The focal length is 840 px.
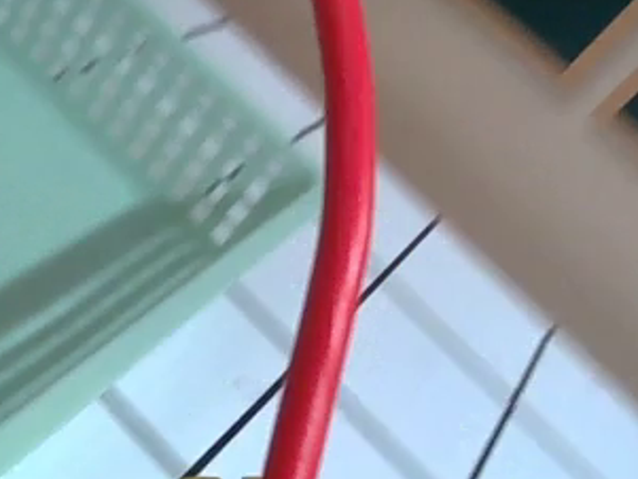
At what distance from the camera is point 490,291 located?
0.552m

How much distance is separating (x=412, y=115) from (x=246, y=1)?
0.506 ft

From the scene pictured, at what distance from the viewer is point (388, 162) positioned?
631mm

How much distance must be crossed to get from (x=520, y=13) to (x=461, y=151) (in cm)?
10.2

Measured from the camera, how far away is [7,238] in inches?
13.76

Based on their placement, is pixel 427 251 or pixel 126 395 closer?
pixel 126 395

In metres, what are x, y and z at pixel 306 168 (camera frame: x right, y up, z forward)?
(-0.006, 0.032, 0.377)

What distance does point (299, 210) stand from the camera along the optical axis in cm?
35.3

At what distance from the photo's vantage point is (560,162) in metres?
0.579

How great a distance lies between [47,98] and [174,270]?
0.373 feet

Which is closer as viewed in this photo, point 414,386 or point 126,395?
point 126,395

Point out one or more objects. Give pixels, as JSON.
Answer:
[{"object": "red cable", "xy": [342, 236]}]

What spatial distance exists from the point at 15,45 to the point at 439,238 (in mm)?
292

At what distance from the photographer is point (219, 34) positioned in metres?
0.566

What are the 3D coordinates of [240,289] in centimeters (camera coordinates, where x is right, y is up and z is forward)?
(-4.0, -2.5, 41.8)

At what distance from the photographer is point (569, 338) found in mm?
618

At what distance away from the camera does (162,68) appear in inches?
15.24

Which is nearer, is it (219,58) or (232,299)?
(232,299)
